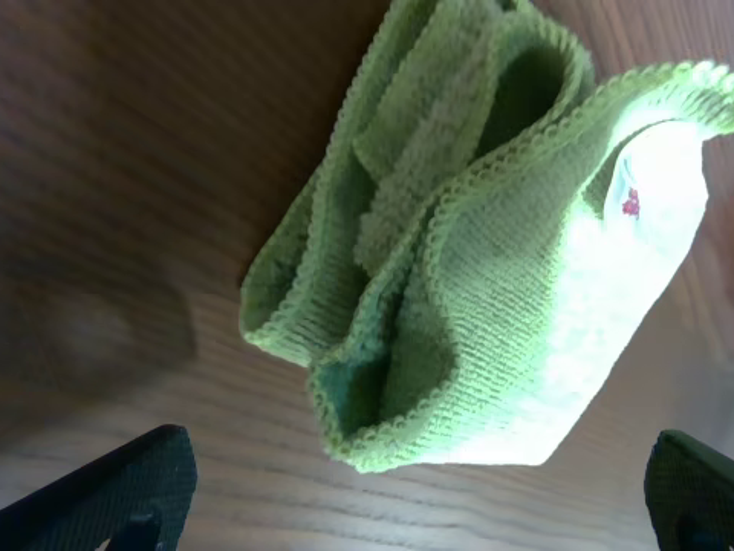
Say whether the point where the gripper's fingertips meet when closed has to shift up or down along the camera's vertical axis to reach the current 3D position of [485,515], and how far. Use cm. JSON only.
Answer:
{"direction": "down", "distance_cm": 7.9}

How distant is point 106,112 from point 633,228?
5.39 inches

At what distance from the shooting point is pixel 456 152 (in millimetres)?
102

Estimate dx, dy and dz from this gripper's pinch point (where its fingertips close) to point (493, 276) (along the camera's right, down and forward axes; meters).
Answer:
(0.020, -0.034, 0.015)

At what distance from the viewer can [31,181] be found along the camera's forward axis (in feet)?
0.309

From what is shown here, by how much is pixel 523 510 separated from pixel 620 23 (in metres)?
0.232

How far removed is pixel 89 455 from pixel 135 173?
0.062 m

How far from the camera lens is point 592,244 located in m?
0.133

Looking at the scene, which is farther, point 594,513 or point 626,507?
point 626,507

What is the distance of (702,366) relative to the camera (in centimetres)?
37.9

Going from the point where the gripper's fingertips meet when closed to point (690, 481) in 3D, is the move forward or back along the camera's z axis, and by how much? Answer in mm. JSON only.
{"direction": "back", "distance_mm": 19}

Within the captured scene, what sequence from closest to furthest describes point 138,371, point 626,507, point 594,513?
point 138,371 → point 594,513 → point 626,507

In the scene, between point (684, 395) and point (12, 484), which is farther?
point (684, 395)

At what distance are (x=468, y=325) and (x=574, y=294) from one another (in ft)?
0.165

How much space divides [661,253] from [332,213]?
4.59 inches

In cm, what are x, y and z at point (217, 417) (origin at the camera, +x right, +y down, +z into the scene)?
(-3.7, 3.6, 13.0)

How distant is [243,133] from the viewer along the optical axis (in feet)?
0.372

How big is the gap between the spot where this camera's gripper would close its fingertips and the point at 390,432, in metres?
0.005

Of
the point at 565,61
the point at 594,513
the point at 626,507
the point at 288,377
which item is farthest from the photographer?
the point at 626,507

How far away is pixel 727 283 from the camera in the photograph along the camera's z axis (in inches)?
14.12

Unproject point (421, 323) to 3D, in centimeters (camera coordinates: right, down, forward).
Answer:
(1.2, 1.0, 10.4)

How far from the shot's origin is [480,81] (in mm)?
99

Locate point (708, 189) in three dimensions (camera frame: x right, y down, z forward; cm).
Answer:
(20.8, -5.3, 28.2)

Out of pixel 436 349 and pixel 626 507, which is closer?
pixel 436 349

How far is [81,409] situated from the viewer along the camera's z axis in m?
0.110

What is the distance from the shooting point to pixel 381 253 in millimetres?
108

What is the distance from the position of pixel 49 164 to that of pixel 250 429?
79mm
